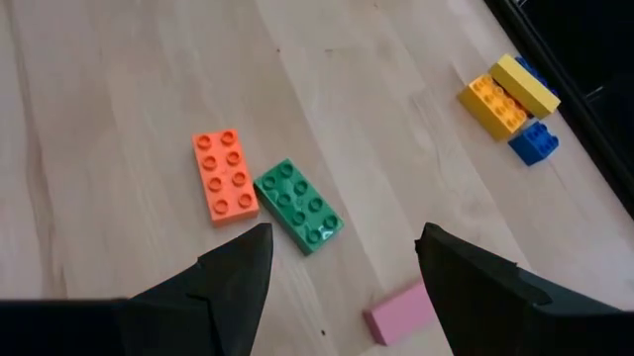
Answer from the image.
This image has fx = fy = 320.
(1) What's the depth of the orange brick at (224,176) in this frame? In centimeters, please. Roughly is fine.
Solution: 22 centimeters
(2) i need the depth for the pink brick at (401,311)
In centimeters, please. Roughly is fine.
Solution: 22 centimeters
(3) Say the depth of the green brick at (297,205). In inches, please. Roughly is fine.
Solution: 9 inches
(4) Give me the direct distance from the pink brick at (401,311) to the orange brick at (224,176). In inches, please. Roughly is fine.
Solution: 6 inches
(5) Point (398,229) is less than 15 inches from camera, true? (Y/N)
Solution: Y
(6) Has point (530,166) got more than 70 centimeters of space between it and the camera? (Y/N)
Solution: N
